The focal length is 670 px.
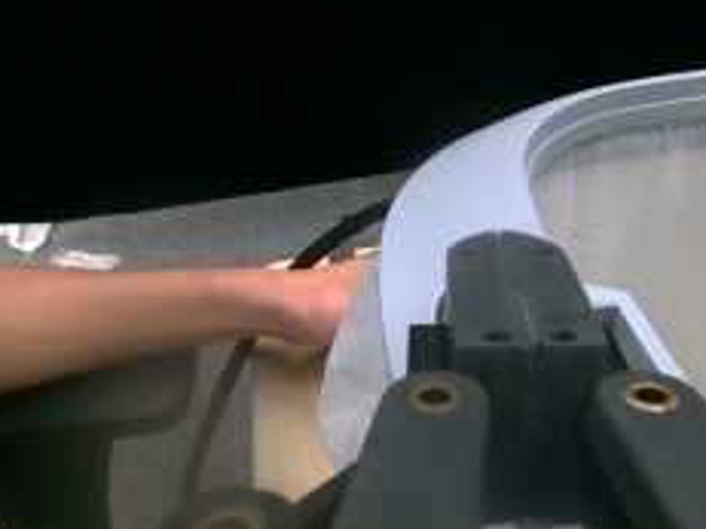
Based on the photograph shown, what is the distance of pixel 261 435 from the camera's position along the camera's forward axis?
0.431m

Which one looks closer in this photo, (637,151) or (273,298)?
(637,151)

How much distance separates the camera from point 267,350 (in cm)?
48.3

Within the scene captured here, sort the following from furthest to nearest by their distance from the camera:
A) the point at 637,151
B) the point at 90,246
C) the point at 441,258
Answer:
the point at 90,246 > the point at 637,151 > the point at 441,258

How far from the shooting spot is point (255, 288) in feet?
1.316

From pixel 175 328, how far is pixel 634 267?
0.882 ft

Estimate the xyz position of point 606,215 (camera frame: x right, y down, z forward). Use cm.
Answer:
(8.2, -1.6, 20.7)

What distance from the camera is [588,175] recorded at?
0.197 meters

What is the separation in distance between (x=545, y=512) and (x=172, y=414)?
1.116 feet

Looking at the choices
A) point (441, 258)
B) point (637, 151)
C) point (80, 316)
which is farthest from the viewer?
point (80, 316)

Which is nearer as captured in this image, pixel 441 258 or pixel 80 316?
pixel 441 258

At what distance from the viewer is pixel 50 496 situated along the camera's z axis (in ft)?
1.405

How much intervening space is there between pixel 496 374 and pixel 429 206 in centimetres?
7.9

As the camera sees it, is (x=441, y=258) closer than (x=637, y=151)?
Yes

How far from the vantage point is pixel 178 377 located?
0.408m

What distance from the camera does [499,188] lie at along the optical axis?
154 mm

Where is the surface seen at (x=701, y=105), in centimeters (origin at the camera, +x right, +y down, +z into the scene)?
(10.7, -4.9, 19.1)

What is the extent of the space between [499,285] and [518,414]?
2.1 centimetres

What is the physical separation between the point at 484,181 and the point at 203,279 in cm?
27.1

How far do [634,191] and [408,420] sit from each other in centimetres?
16.6

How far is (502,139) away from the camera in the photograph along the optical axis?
17.5 cm

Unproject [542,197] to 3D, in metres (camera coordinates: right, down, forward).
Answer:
(0.056, -0.020, 0.190)

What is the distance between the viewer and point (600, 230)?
0.210 metres
